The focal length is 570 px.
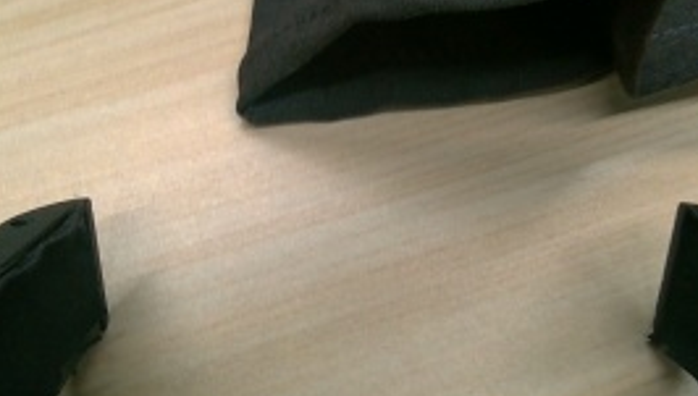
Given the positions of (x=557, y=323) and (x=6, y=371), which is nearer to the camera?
(x=6, y=371)

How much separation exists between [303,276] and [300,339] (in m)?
0.013

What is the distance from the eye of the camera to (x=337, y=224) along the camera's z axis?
4.81 inches

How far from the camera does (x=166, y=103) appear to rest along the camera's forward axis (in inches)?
5.27

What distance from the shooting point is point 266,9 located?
144 millimetres

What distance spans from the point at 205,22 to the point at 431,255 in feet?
0.272

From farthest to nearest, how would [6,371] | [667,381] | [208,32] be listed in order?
1. [208,32]
2. [667,381]
3. [6,371]

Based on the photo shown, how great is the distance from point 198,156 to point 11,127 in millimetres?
45

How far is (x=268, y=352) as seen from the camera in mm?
110

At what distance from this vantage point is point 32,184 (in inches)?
4.85

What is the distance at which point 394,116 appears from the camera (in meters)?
0.134

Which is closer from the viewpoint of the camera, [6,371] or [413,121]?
[6,371]

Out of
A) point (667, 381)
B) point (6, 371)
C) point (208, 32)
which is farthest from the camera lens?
point (208, 32)

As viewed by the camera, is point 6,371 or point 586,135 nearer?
point 6,371

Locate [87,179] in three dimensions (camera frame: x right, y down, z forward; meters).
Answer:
(-0.058, -0.004, 0.124)

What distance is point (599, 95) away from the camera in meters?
0.139

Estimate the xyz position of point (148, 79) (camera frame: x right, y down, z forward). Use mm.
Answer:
(-49, -29, 137)

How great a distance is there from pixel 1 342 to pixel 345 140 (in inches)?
3.28

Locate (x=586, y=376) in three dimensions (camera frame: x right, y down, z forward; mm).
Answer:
(45, 34, 110)

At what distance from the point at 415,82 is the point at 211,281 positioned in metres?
0.067

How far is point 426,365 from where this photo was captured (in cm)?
11.0

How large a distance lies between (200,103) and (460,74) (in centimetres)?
6.3

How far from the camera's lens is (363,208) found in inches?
4.88
